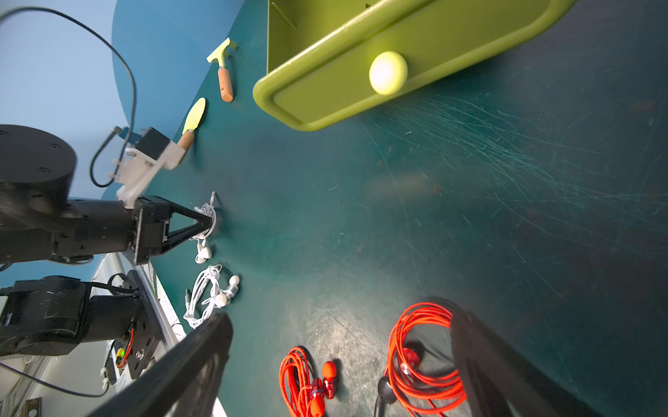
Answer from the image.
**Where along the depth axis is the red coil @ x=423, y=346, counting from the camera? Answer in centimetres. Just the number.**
18.0

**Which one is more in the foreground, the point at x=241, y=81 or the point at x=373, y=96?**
point at x=373, y=96

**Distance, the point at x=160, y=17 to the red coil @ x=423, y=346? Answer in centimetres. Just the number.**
80.1

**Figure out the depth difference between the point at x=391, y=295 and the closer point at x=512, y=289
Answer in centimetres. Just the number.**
4.1

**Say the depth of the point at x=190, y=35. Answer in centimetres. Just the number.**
60.5

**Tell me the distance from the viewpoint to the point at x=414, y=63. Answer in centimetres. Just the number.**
15.7

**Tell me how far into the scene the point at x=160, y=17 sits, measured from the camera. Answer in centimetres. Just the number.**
56.1

